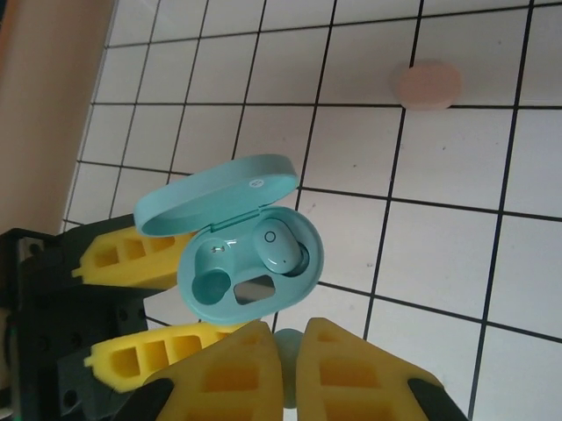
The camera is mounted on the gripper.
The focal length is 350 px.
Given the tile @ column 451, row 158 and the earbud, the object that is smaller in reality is the earbud.
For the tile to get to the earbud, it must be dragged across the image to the left.
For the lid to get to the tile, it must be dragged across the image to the right.
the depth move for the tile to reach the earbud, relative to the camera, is closer
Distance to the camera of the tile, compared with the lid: farther.
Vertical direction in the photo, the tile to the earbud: down.
